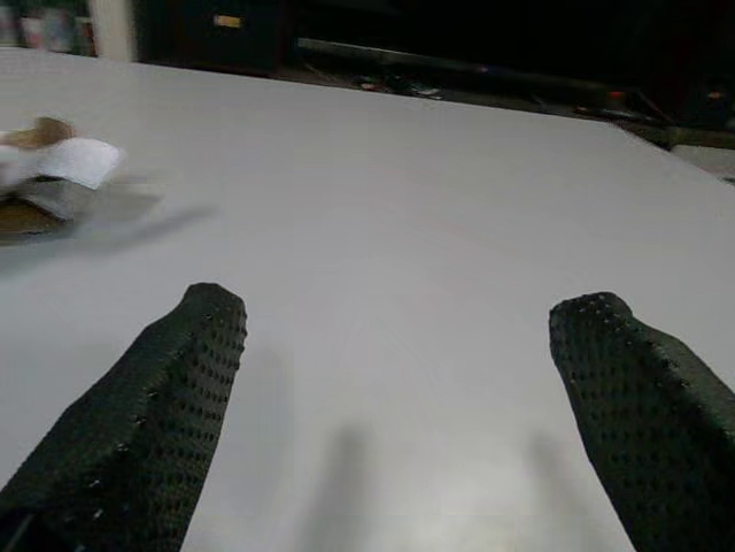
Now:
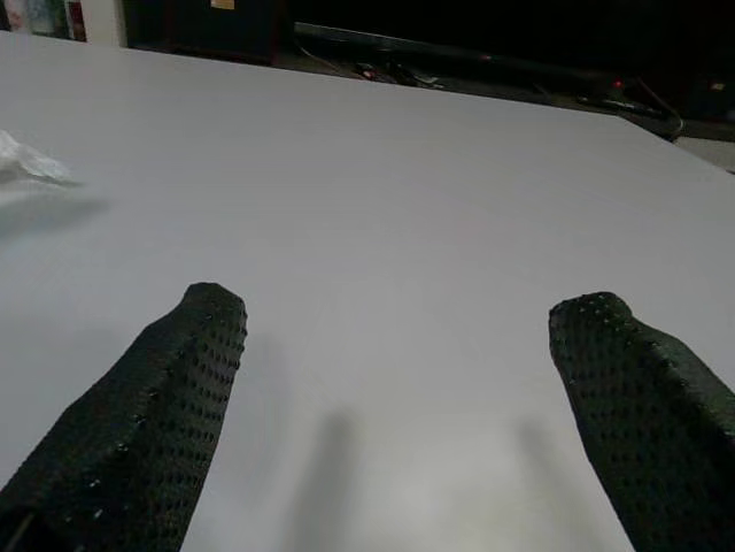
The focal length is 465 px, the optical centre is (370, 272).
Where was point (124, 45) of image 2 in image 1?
[136, 62]
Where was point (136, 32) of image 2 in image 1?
[147, 50]
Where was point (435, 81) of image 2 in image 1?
[435, 92]
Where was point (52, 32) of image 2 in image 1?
[67, 50]
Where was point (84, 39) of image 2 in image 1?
[99, 57]
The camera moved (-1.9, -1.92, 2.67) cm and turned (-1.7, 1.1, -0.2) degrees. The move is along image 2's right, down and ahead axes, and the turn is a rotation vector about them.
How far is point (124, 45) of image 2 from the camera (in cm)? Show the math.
Match in image 1: (136, 62)
Lens distortion: small
Corrected for the turn = (136, 62) rotated by (1.7, -1.1, 0.2) degrees = (122, 42)
Parallax in y = 42 − 45 = -3 px, too small to triangulate
Depth by eye ≈ 91.5 cm
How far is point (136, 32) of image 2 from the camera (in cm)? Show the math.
Match in image 1: (147, 50)
Lens distortion: small
Corrected for the turn = (147, 50) rotated by (1.7, -1.1, 0.2) degrees = (133, 30)
Parallax in x = 133 − 136 = -3 px, too small to triangulate
Depth by eye ≈ 95.2 cm
